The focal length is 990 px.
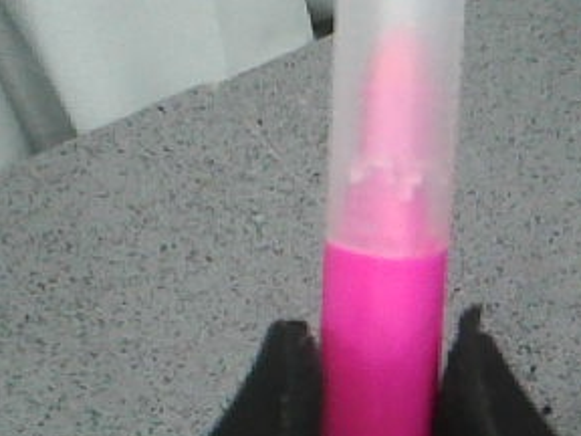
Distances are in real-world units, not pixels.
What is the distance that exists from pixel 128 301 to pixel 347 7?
305mm

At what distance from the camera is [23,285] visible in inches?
15.65

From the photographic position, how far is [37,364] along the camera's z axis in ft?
1.221

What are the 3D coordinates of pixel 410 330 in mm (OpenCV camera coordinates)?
(12, 11, 98)

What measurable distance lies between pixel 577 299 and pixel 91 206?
7.88 inches

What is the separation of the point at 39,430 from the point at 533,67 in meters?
0.271

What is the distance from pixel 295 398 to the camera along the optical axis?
96 millimetres

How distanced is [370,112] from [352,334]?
0.022 m

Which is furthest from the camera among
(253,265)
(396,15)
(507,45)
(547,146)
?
(507,45)

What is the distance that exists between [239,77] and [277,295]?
0.444 ft

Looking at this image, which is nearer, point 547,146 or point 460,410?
point 460,410

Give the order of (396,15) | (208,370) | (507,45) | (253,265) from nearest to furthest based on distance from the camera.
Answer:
(396,15) → (208,370) → (253,265) → (507,45)

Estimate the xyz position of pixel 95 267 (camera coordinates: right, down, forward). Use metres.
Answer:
(-0.075, 0.019, 0.401)

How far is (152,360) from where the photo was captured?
0.369m

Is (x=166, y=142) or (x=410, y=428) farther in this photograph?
(x=166, y=142)

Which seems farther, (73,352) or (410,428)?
(73,352)

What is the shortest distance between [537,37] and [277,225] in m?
0.175

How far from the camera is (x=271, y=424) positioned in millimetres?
91

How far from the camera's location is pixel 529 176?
0.418 meters

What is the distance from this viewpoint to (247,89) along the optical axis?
470 millimetres

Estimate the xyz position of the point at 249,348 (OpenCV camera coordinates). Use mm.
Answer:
(-14, 46, 369)

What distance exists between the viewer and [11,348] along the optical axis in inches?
14.87

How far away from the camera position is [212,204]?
42.0cm
